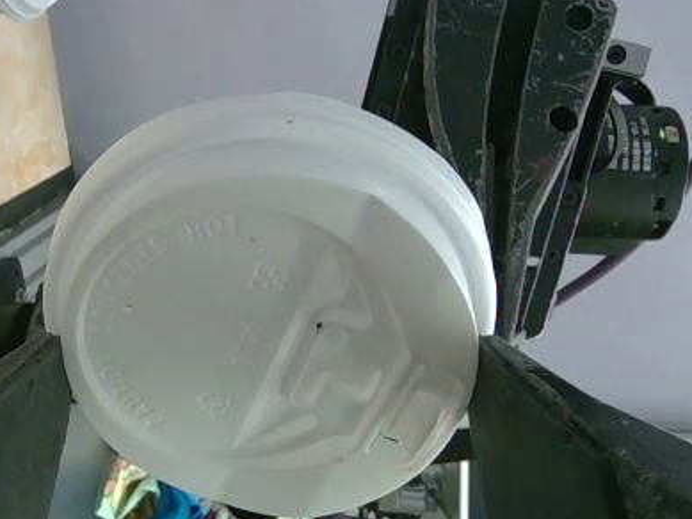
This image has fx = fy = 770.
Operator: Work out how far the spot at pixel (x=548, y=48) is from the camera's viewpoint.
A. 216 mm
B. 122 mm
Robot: A
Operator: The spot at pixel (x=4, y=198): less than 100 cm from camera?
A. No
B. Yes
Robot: B
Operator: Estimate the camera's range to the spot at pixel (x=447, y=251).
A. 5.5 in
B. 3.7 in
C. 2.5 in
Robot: A
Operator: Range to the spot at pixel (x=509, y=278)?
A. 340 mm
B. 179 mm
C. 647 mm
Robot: B
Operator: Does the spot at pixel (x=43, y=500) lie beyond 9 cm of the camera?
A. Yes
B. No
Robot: A
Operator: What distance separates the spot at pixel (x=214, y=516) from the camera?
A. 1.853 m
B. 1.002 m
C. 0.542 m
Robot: B
